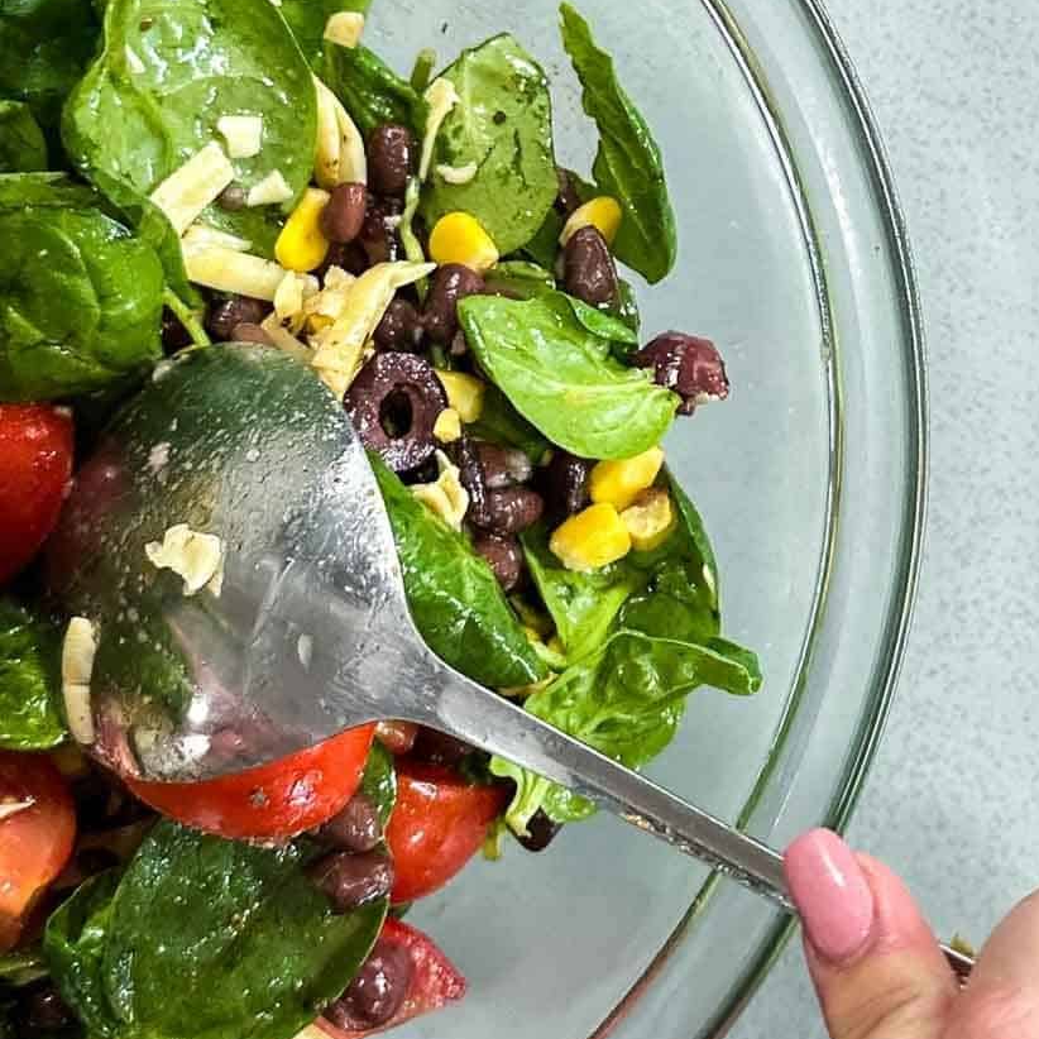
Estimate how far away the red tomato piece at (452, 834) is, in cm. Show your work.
Opposite edges: (409, 761), (409, 906)
True size ~ 2.1 cm
Apparent size = 906 - 761 = 145 px
Focal length ~ 2330 px
Distance = focal length * true size / apparent size = 2330 * 2.1 / 145 = 33.7 cm
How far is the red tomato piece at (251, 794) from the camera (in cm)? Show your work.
Opposite edges: (125, 788), (373, 730)
True size ~ 3.4 cm
Apparent size = sqrt((373 - 125)**2 + (788 - 730)**2) = 255 px
Distance = focal length * true size / apparent size = 2330 * 3.4 / 255 = 31.1 cm
